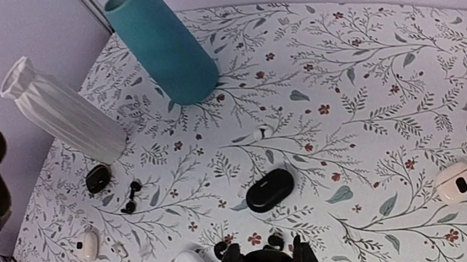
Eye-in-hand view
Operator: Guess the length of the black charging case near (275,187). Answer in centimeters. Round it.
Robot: 7 cm.
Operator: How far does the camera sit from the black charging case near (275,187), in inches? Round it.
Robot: 14 in.
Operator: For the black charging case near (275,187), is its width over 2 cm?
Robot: Yes.
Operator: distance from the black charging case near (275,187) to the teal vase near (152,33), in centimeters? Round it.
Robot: 26 cm.
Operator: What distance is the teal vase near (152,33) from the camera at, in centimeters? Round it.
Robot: 36 cm.
